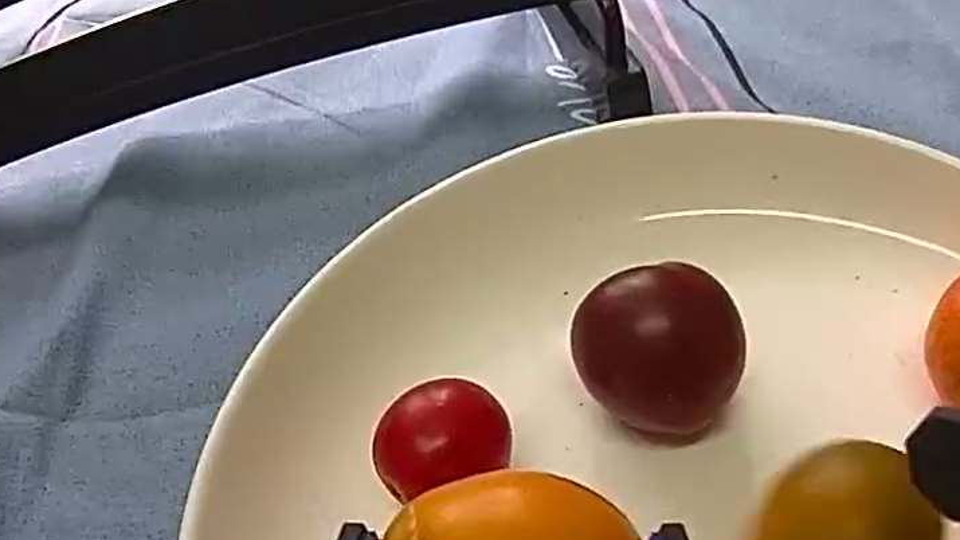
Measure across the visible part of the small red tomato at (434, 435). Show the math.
Actual size ≈ 3.2 cm
Edge pixels: (372, 457), (504, 411)
Size in pixels = √((504 − 372)² + (457 − 411)²) = 140 px
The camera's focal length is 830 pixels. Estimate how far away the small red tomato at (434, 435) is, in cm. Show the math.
Distance = focal length × actual size / size in pixels = 830 × 3.2 / 140 = 19.0 cm
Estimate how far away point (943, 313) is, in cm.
18.3
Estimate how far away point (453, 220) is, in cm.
23.1
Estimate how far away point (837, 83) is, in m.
0.31
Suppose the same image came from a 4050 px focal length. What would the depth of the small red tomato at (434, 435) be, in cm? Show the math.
Distance = focal length × actual size / size in pixels = 4050 × 3.2 / 140 = 92.6 cm
